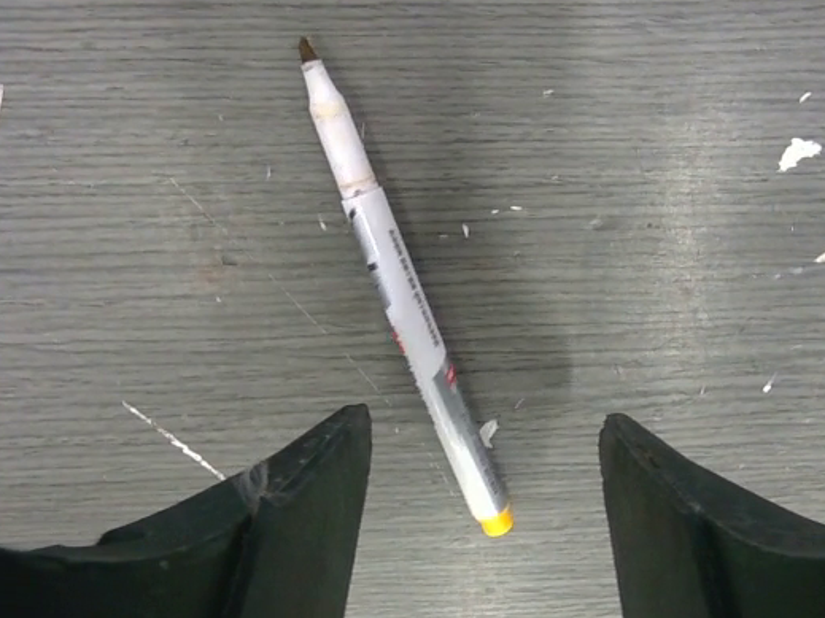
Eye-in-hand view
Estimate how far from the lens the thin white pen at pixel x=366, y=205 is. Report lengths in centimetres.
Approx. 14.4 cm.
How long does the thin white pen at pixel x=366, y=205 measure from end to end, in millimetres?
Approx. 136 mm.
